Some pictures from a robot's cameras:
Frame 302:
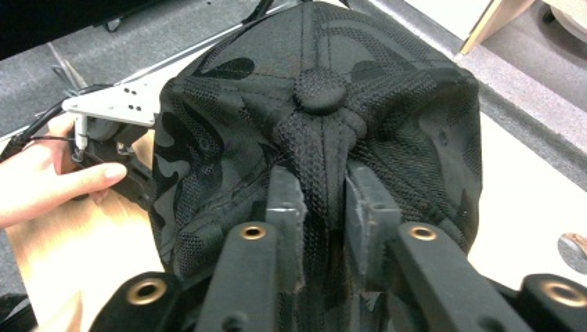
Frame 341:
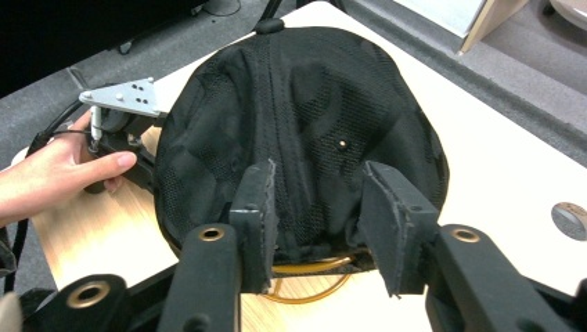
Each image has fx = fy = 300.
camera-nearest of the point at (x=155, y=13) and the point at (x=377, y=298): the point at (x=377, y=298)
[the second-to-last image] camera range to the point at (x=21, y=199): 0.269 m
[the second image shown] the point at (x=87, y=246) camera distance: 0.361 m
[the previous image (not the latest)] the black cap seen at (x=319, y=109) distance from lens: 0.098 m
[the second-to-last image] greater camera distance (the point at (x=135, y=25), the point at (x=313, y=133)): the point at (x=135, y=25)
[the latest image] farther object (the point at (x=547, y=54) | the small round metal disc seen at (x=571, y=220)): the point at (x=547, y=54)
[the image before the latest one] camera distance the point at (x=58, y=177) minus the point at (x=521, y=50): -1.149 m
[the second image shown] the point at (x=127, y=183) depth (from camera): 0.404 m
